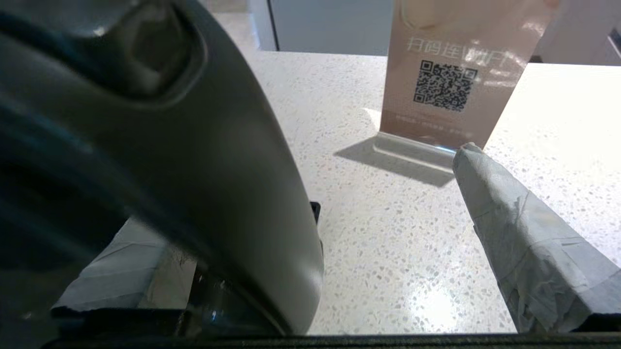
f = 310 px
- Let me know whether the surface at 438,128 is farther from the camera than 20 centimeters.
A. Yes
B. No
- A.
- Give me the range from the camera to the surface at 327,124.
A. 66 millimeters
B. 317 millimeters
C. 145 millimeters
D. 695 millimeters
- B.
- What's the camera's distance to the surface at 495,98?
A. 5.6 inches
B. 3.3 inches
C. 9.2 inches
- C.
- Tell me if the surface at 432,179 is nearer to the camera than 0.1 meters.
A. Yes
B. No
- B.
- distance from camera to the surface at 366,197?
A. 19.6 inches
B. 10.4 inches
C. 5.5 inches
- B.
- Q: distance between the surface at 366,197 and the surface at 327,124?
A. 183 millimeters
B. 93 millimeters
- B.
